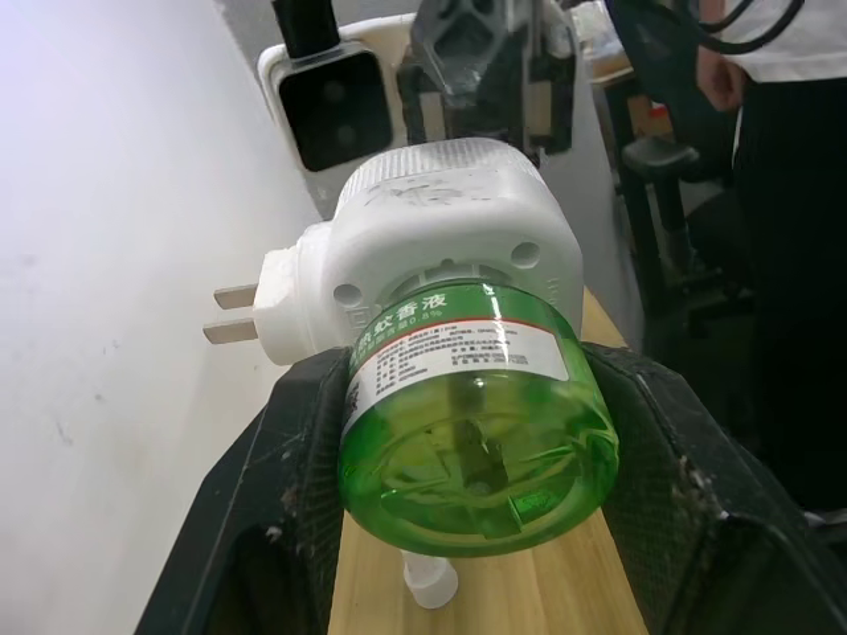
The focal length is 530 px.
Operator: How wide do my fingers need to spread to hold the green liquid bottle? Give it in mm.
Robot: 36 mm
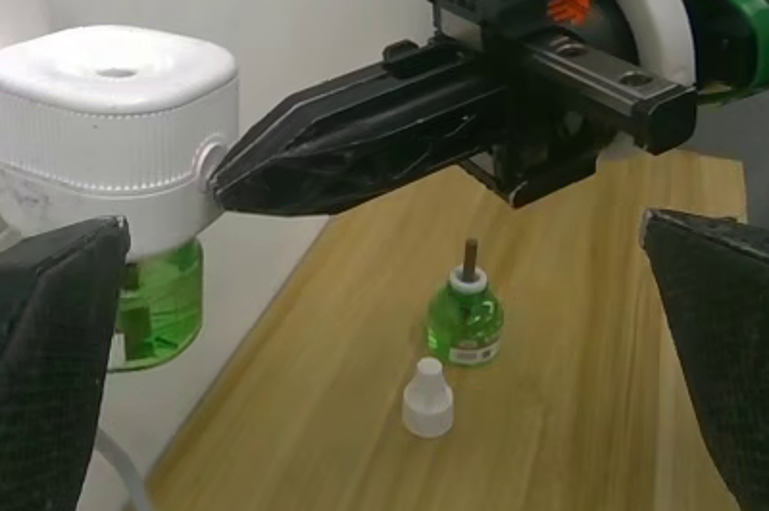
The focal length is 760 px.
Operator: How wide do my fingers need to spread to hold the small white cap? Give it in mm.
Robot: 25 mm
